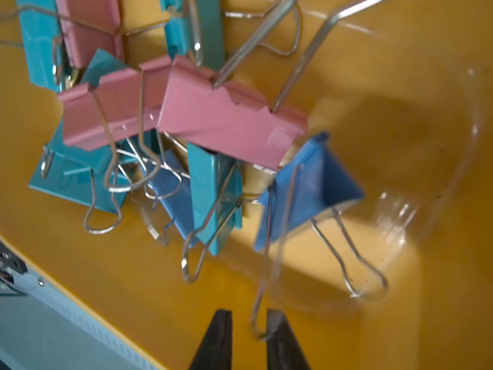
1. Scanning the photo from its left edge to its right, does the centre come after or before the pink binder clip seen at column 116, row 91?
After
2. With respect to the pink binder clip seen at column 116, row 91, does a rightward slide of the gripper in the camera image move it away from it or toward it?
Away from it
